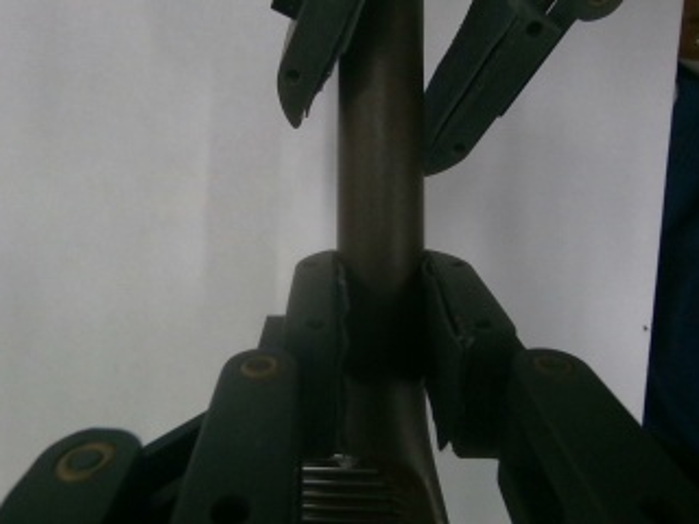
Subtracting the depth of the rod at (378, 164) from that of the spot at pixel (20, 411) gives 5.2cm.
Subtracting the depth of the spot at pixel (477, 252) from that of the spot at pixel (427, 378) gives -7.7cm.
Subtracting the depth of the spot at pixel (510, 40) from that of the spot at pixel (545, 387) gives -3.0cm.
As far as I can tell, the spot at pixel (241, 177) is 15.3cm from the camera.
